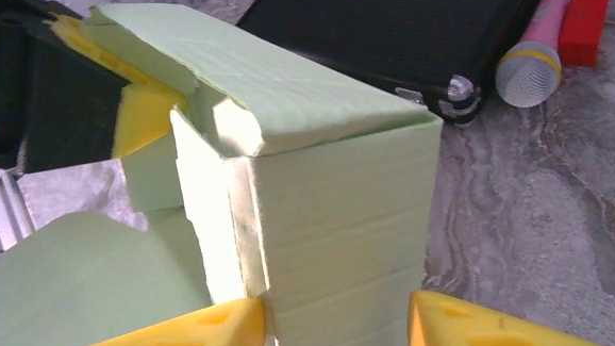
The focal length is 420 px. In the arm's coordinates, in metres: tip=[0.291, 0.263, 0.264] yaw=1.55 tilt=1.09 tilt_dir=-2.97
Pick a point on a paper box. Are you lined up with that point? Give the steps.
Paper box: pixel (305, 165)
Where the gripper would land, going straight down: (334, 313)
Gap right in the picture ≈ 0.008 m, ignoring height (the point only appears left of the landing spot because of the viewpoint)
Gap up in the picture ≈ 0.018 m
Picture right, in the arm's axes = (cos(yaw), sin(yaw)) = (cos(1.55), sin(1.55)) = (0.021, 1.000)
Picture up, in the arm's axes = (-sin(yaw), cos(yaw)) = (-1.000, 0.021)
Move = gap right × picture right + gap up × picture up = 0.008 × (0.021, 1.000) + 0.018 × (-1.000, 0.021) = (-0.018, 0.008) m
New position = tip + move = (0.291, 0.263) + (-0.018, 0.008) = (0.273, 0.271) m
Length of the move = √((-0.018)² + 0.008²) = 0.01970 m
Lined up (within 0.02 m)? 0.01970 < 0.02, so yes
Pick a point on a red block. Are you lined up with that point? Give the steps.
Red block: pixel (585, 14)
Where the gripper would land, going straight down: (334, 313)
Gap right in the picture ≈ 0.168 m
Gap up in the picture ≈ 0.283 m
Picture right, in the arm's axes = (cos(yaw), sin(yaw)) = (cos(1.55), sin(1.55)) = (0.021, 1.000)
Picture up, in the arm's axes = (-sin(yaw), cos(yaw)) = (-1.000, 0.021)
Move = gap right × picture right + gap up × picture up = 0.168 × (0.021, 1.000) + 0.283 × (-1.000, 0.021) = (-0.279, 0.174) m
New position = tip + move = (0.291, 0.263) + (-0.279, 0.174) = (0.012, 0.437) m
Length of the move = √((-0.279)² + 0.174²) = 0.329 m
Lined up (within 0.02 m)? 0.329 ≥ 0.02, so no
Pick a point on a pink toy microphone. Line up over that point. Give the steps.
Pink toy microphone: pixel (528, 72)
Where the gripper would land, going straight down: (334, 313)
Gap right in the picture ≈ 0.102 m
Gap up in the picture ≈ 0.221 m
Picture right, in the arm's axes = (cos(yaw), sin(yaw)) = (cos(1.55), sin(1.55)) = (0.021, 1.000)
Picture up, in the arm's axes = (-sin(yaw), cos(yaw)) = (-1.000, 0.021)
Move = gap right × picture right + gap up × picture up = 0.102 × (0.021, 1.000) + 0.221 × (-1.000, 0.021) = (-0.219, 0.107) m
New position = tip + move = (0.291, 0.263) + (-0.219, 0.107) = (0.072, 0.370) m
Length of the move = √((-0.219)² + 0.107²) = 0.244 m
Already lined up (within 0.02 m)? 0.244 ≥ 0.02, so no
